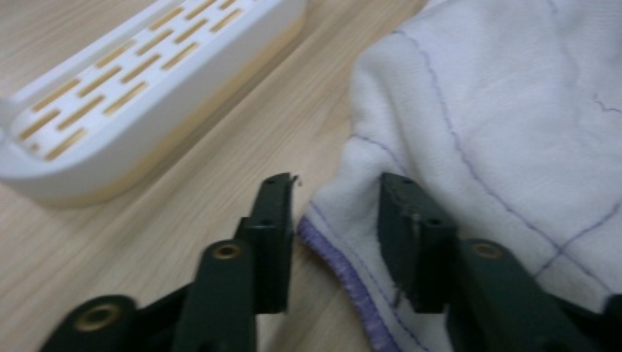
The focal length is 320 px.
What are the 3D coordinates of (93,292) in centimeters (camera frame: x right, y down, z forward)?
(-7.3, 4.0, 10.7)

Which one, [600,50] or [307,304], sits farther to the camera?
[600,50]

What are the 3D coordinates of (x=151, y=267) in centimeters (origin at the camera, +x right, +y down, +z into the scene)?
(-5.5, 3.2, 11.0)

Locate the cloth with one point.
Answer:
[498, 125]

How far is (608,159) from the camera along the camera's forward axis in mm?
113

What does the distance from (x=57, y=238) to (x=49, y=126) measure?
46 millimetres

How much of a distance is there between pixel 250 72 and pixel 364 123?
0.206ft

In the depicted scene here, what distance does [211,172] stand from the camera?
12.9 centimetres

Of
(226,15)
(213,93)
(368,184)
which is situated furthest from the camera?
(226,15)

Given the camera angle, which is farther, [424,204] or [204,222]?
[204,222]

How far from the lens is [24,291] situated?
107 mm

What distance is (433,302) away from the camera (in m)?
0.072

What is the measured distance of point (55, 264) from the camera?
0.367ft

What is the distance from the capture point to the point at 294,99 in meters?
0.148

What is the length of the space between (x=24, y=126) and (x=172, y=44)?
70mm

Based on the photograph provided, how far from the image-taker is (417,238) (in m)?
0.071

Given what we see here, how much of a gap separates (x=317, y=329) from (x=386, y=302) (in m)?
0.027

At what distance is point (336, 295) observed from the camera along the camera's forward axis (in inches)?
3.91
